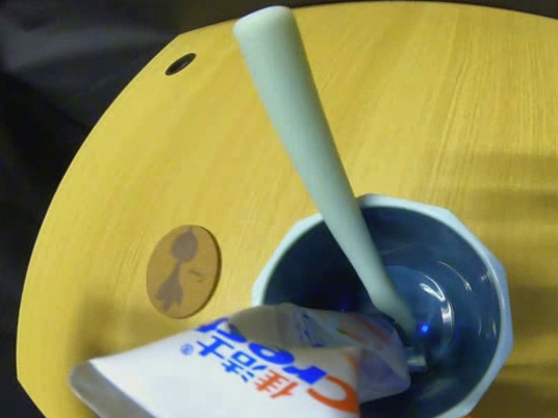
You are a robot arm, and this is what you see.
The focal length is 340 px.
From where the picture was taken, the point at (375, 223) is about one hundred seven millimetres away.
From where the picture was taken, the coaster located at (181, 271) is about two hundred sixty-one millimetres away.
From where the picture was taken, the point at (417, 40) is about two hundred seventy-seven millimetres away.
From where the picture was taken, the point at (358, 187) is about two hundred twenty-three millimetres away.
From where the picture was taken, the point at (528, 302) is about one hundred forty millimetres away.
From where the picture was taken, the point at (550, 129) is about one hundred seventy-nine millimetres away.
